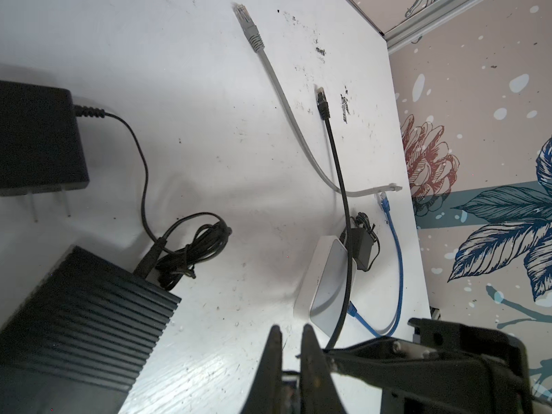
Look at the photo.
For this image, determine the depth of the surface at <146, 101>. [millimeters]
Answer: 182 mm
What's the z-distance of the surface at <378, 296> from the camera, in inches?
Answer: 15.8 in
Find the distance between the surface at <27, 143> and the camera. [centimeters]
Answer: 12.0 cm
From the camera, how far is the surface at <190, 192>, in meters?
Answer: 0.198 m
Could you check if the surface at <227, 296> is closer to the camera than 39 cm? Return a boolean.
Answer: true
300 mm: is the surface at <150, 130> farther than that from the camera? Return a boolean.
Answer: false
